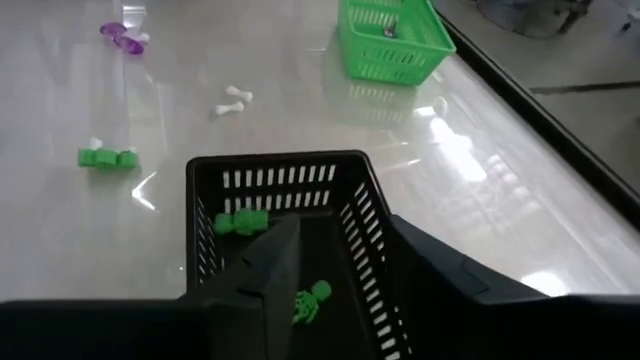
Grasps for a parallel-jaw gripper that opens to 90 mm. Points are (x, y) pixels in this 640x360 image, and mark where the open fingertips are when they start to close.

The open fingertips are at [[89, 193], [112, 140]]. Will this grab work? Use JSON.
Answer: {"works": true}

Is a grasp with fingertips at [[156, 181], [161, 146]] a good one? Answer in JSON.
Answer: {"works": false, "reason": "misses"}

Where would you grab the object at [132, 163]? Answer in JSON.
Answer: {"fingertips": [[106, 183], [114, 147]]}

